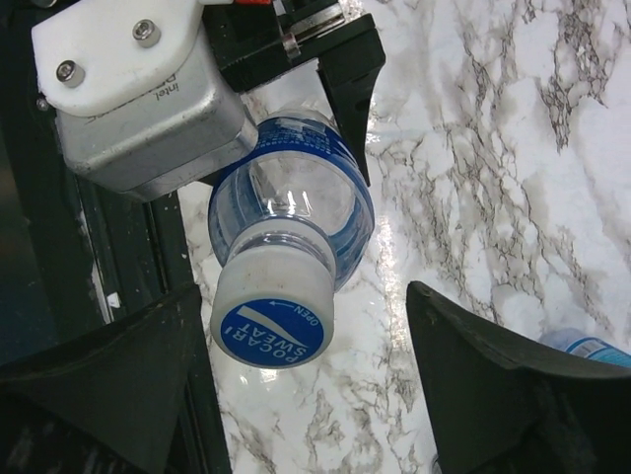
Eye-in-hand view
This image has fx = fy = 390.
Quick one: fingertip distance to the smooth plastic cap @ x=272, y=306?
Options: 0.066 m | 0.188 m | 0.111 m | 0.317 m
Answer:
0.066 m
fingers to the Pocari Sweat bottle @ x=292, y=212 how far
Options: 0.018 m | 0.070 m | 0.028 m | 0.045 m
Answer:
0.045 m
